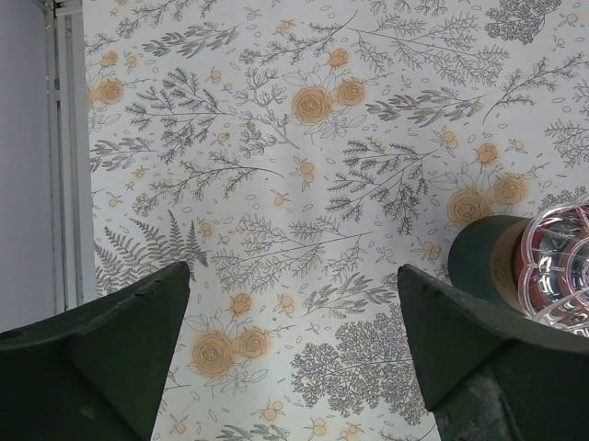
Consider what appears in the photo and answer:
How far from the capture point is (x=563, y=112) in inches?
13.05

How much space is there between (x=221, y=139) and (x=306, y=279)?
0.167 meters

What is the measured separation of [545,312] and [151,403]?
0.212 metres

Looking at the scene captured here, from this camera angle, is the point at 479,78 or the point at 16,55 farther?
the point at 16,55

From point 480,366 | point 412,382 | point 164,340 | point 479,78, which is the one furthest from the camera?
point 479,78

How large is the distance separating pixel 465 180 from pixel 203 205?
0.836 ft

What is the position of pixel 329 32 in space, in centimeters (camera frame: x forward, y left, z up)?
(36.7, -3.5, 19.7)

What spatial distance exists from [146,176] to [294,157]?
156mm

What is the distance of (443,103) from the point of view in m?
0.346

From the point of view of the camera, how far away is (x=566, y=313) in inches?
7.91

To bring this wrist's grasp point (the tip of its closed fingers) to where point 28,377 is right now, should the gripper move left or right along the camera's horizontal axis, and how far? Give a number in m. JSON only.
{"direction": "left", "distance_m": 0.044}

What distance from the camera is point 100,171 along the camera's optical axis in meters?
0.382

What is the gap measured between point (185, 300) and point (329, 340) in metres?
0.221

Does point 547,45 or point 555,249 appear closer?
point 555,249

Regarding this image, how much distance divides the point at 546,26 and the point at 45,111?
56.1cm

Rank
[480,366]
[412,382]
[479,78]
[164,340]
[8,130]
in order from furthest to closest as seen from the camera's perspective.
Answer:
1. [8,130]
2. [479,78]
3. [412,382]
4. [164,340]
5. [480,366]

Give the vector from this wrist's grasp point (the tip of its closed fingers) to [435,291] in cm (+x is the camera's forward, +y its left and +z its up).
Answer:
(-4.0, -4.4, -0.1)

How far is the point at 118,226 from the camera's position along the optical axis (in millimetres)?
373

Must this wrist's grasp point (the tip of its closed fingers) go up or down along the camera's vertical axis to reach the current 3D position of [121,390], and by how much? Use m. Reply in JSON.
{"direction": "down", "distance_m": 0.024}

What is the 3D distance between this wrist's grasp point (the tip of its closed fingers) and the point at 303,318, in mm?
204

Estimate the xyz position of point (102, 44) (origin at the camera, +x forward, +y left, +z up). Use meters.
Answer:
(0.397, 0.216, 0.201)

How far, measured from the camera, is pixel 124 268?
14.45 inches

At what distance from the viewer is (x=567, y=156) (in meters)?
0.327

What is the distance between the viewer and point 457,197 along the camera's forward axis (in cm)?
33.5

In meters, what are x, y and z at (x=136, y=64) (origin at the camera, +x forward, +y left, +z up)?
(0.389, 0.174, 0.175)

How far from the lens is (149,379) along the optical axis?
0.109m

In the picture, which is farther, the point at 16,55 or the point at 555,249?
the point at 16,55
